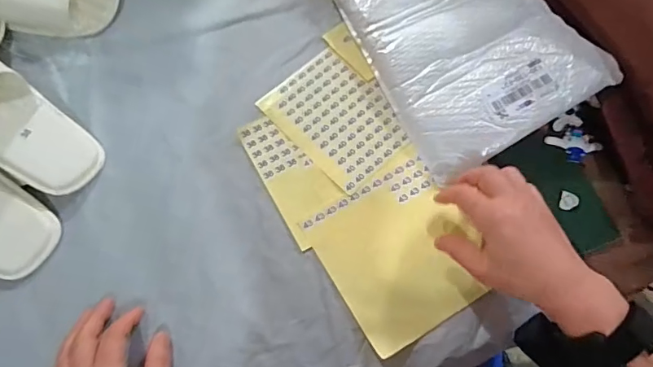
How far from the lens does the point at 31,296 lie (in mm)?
461

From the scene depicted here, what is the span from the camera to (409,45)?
506 millimetres

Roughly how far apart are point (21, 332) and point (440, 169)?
44.2 centimetres

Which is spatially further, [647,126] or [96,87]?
[96,87]

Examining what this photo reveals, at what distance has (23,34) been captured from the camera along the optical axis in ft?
1.86

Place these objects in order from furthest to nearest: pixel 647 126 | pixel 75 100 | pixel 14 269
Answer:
pixel 75 100 > pixel 14 269 > pixel 647 126

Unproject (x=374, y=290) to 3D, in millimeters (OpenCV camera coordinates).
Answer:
(46, 104, 439)

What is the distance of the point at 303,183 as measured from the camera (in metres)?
0.48

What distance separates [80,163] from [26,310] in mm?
154

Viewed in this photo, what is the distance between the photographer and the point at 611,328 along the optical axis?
0.32m

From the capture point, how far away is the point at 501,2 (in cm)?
50.7

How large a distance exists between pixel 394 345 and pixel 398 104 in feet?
0.82

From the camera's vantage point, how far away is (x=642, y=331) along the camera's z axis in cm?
32.1

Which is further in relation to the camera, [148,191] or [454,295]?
[148,191]

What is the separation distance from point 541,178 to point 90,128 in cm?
60.9

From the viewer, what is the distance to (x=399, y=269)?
1.463 ft

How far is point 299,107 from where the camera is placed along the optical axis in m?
0.52

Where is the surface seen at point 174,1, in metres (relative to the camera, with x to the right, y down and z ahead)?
(-0.190, -0.228, 0.575)

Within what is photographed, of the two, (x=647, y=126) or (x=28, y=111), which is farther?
(x=28, y=111)

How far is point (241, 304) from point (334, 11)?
1.212ft

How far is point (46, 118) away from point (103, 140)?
0.200 feet

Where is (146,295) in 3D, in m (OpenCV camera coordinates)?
(-0.176, 0.110, 0.453)

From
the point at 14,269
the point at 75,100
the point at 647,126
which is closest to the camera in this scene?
the point at 647,126
